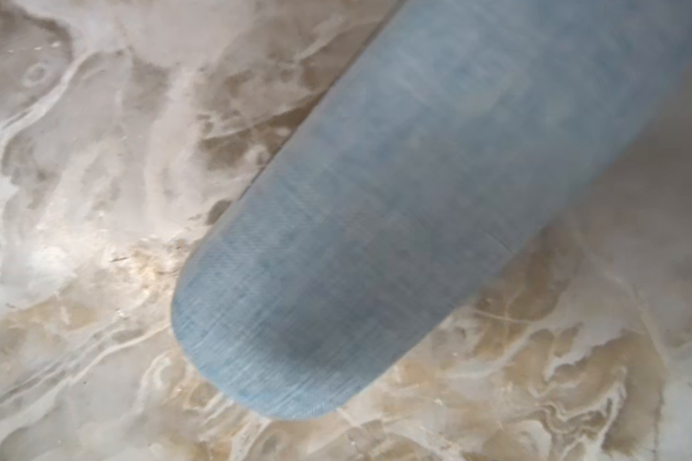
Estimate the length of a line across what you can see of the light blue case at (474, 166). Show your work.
Real size ≈ 6.0 cm
Endpoints: (352, 64), (544, 225)
Size in pixels = √((544 - 352)² + (225 - 64)²) = 251 px
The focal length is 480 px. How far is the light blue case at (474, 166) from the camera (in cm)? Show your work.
Depth = focal length · real size / size in pixels = 480 · 6.0 / 251 = 11.5 cm
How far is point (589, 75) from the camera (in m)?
0.11
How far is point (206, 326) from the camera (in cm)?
12.6
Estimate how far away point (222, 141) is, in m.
0.15
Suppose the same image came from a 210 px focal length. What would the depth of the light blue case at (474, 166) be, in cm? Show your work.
Depth = focal length · real size / size in pixels = 210 · 6.0 / 251 = 5.0 cm
